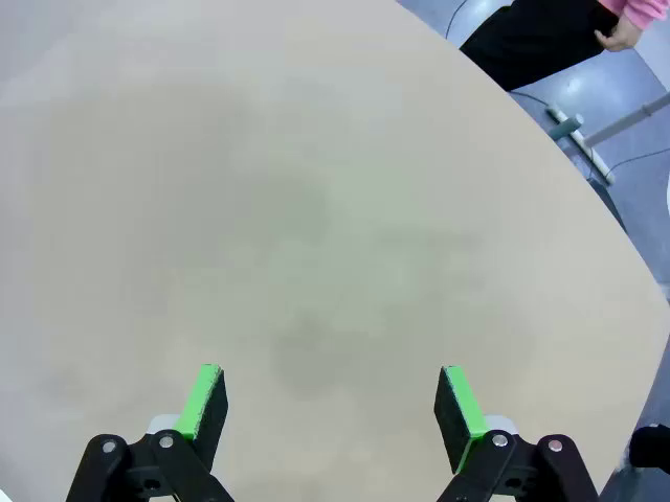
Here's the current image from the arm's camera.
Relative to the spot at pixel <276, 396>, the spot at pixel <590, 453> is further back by 4.9 centimeters.
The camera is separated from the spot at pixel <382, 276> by 27.5 centimeters.
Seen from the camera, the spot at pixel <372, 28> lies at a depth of 31.0 centimeters.
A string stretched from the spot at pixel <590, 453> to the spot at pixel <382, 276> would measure 30.3 centimeters.
